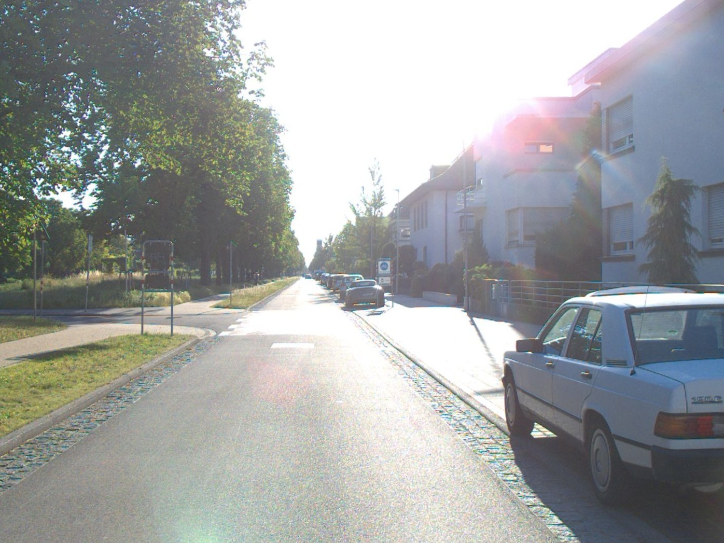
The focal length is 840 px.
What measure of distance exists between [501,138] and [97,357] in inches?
1170

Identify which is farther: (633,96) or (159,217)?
(159,217)

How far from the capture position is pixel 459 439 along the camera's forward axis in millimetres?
7993

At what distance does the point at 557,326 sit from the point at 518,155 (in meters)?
34.5

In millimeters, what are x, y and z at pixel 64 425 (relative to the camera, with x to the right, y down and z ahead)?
(-3156, 1553, 8774)

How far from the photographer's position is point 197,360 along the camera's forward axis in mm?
15622

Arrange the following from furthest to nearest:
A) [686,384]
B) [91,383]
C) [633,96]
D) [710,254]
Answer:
1. [633,96]
2. [710,254]
3. [91,383]
4. [686,384]

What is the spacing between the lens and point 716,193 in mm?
20445

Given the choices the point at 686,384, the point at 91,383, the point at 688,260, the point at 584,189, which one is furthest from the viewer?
the point at 584,189

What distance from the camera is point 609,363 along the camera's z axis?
5.95 m

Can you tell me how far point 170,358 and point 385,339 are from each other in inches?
252

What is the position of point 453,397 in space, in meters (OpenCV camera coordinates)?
(1.19, 1.56, 10.95)

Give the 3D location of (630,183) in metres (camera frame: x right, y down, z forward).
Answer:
(7.98, -2.51, 25.30)

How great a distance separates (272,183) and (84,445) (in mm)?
69240

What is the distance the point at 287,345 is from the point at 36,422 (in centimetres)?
1032

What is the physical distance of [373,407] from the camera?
32.4 ft

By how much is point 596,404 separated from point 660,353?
613 millimetres

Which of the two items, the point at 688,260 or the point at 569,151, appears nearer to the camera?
the point at 688,260

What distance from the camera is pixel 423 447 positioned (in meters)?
7.68

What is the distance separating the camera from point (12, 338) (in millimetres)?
17830

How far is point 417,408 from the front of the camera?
1009 centimetres

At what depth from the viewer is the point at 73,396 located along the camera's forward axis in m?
10.2

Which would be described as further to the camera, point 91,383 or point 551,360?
point 91,383
